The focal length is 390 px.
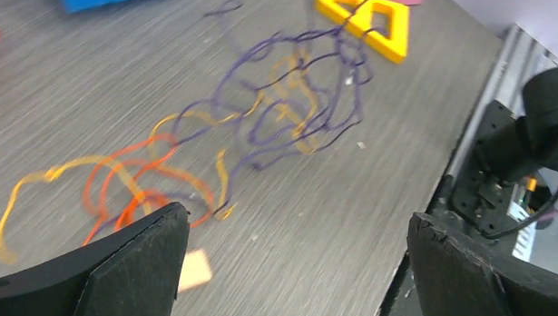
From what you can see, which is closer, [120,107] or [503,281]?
[503,281]

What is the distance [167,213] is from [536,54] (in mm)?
694

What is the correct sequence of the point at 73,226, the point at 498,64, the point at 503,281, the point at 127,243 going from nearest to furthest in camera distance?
the point at 503,281, the point at 127,243, the point at 73,226, the point at 498,64

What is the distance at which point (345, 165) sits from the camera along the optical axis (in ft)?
1.314

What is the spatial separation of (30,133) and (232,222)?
0.569ft

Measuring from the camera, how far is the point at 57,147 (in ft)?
1.052

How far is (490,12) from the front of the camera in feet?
2.100

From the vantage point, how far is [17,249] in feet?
0.923

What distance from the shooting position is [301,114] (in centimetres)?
41.2

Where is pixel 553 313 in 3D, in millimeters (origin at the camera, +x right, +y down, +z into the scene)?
(45, 25, 60)

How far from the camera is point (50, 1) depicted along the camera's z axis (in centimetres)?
37.7

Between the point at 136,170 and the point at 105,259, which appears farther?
the point at 136,170

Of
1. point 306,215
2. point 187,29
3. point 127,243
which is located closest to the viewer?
point 127,243

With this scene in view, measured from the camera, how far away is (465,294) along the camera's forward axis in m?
0.093

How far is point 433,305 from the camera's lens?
11.6 cm

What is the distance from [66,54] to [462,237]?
1.196 feet

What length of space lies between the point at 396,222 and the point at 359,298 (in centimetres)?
9.0

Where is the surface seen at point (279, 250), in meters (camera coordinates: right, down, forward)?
(0.001, 0.080, 0.339)

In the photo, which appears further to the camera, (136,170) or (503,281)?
(136,170)

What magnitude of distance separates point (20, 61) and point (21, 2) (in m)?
0.065

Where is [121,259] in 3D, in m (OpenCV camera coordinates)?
(-0.038, 0.024, 0.096)

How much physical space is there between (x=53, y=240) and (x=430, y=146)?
0.384m

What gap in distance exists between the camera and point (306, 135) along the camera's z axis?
401 mm
